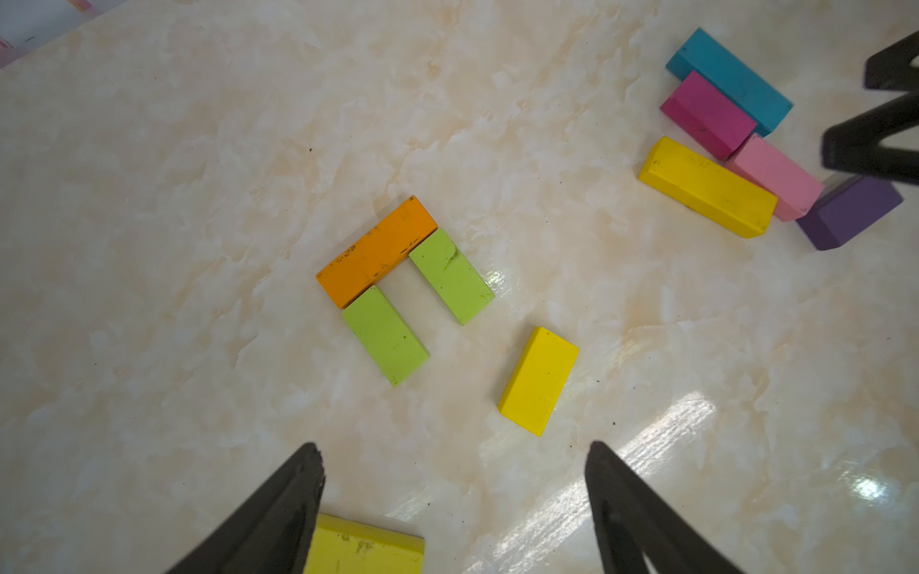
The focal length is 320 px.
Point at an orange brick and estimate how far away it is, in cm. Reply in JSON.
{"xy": [377, 251], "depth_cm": 22.4}
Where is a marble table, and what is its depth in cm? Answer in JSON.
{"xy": [150, 198], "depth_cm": 24.3}
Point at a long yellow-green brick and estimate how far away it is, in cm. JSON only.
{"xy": [366, 547], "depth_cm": 19.8}
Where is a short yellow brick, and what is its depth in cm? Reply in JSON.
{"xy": [538, 382], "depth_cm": 21.1}
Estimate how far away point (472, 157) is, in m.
0.249
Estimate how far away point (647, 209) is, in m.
0.243
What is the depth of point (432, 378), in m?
0.226
